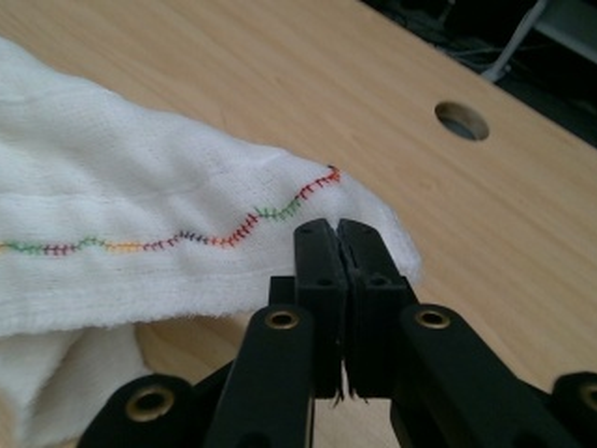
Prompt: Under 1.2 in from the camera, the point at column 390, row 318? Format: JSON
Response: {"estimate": false}

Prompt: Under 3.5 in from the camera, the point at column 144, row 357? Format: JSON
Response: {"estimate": false}

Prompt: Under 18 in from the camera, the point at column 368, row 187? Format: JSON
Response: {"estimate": true}

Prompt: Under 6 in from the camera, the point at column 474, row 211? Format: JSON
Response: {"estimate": false}

